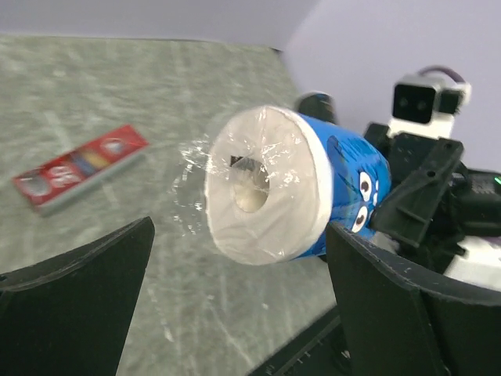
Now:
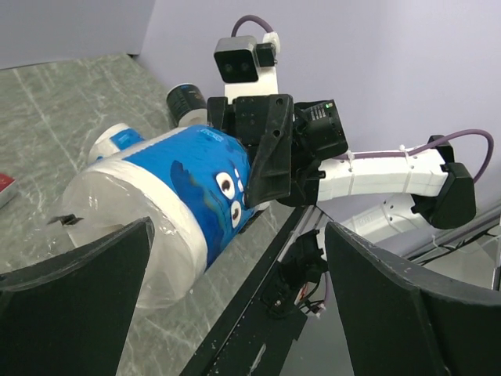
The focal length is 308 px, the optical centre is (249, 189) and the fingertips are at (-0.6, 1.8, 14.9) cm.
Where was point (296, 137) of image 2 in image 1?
[445, 199]
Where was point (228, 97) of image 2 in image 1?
[391, 129]
